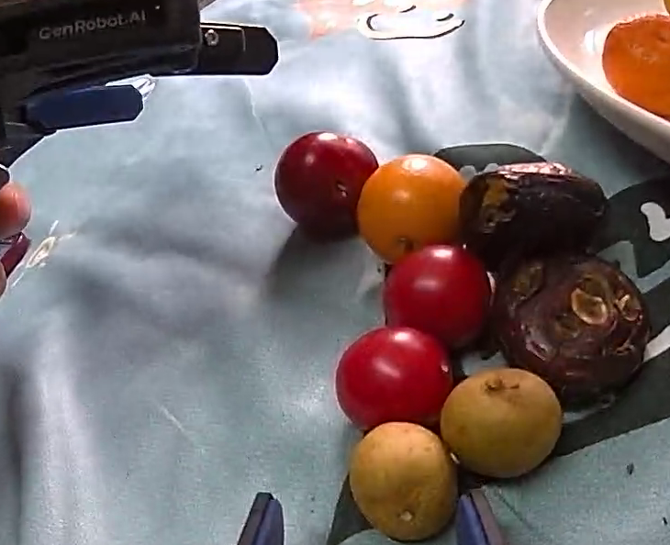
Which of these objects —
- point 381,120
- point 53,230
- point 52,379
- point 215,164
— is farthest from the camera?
point 53,230

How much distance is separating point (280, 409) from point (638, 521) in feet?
0.349

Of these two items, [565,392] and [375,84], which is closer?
[565,392]

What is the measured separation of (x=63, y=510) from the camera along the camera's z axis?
155 mm

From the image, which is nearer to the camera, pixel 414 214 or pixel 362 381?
pixel 362 381

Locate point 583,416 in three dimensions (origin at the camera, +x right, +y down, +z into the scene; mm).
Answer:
(64, 36, 133)

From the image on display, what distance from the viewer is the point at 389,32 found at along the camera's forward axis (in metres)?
0.342

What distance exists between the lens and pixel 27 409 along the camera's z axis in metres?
0.201

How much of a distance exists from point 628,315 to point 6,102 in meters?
0.178

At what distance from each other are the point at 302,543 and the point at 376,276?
0.094 meters

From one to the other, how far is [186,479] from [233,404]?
29mm

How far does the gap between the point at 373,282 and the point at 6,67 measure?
0.134m

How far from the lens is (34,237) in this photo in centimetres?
32.8

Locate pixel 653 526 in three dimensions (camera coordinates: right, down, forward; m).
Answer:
(0.074, 0.056, 0.105)

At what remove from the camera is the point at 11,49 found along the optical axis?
0.387 feet

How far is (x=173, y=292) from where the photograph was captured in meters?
0.228

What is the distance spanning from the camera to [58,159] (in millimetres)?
394

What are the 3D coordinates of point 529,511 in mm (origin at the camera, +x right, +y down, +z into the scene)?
(46, 56, 120)

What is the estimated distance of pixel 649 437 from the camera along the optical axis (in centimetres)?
12.2

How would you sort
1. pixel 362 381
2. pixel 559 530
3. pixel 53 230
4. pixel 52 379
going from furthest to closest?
pixel 53 230
pixel 52 379
pixel 362 381
pixel 559 530

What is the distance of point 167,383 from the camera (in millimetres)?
192

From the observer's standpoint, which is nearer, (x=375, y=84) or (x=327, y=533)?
(x=327, y=533)

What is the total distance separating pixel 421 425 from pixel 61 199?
0.308m
